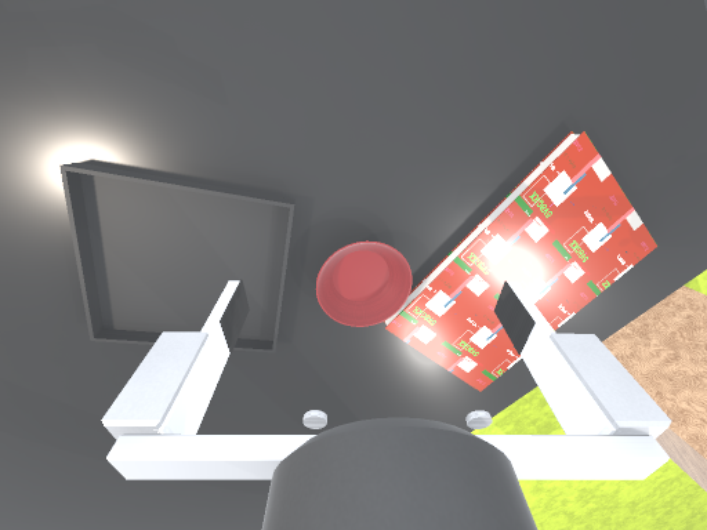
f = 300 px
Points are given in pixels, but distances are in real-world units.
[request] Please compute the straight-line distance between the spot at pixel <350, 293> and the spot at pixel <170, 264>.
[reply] About 15.5 centimetres
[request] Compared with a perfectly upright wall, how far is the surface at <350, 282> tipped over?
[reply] About 90°
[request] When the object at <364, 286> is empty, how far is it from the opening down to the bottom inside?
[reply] About 1.9 centimetres
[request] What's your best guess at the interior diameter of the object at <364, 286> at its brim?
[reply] About 8.2 centimetres
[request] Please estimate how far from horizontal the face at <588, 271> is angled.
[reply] About 0°
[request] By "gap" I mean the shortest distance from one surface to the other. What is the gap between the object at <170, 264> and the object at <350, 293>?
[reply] About 2.7 centimetres
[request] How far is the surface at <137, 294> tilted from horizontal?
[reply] About 0°
